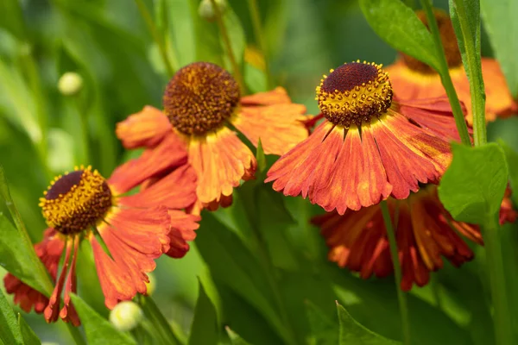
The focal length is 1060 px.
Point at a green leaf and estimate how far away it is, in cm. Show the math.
Location: (474, 183)
Endpoints: (462, 221), (487, 144)
Span in pixels = √((487 − 462)² + (221 − 144)²) = 81 px
Real span ≈ 1.8 cm
Depth = focal length × real span ÷ span in pixels = 1060 × 1.8 ÷ 81 = 23.6 cm
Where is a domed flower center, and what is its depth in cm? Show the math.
Location: (200, 97)
Endpoints: (169, 120), (231, 76)
Span in pixels = √((231 − 169)² + (120 − 76)²) = 76 px
Real span ≈ 2.1 cm
Depth = focal length × real span ÷ span in pixels = 1060 × 2.1 ÷ 76 = 29.3 cm
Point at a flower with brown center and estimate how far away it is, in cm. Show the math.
Location: (410, 235)
Endpoints: (325, 241), (515, 217)
Span in pixels = √((515 − 325)² + (241 − 217)²) = 192 px
Real span ≈ 5.2 cm
Depth = focal length × real span ÷ span in pixels = 1060 × 5.2 ÷ 192 = 28.7 cm
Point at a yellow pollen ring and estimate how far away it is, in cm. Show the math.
Location: (354, 93)
Endpoints: (319, 105), (389, 81)
Span in pixels = √((389 − 319)² + (105 − 81)²) = 74 px
Real span ≈ 1.9 cm
Depth = focal length × real span ÷ span in pixels = 1060 × 1.9 ÷ 74 = 27.2 cm
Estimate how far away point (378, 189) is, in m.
0.25
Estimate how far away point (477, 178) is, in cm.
23.5
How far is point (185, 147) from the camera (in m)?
0.30
